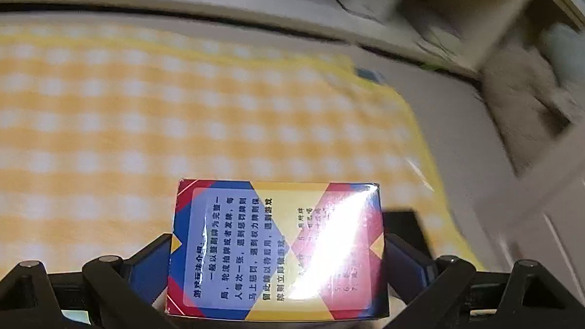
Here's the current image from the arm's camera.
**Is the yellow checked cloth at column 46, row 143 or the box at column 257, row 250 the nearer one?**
The box.

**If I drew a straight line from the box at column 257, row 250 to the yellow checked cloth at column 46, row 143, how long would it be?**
23 centimeters.

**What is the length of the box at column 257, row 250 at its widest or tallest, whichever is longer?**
8 centimeters.

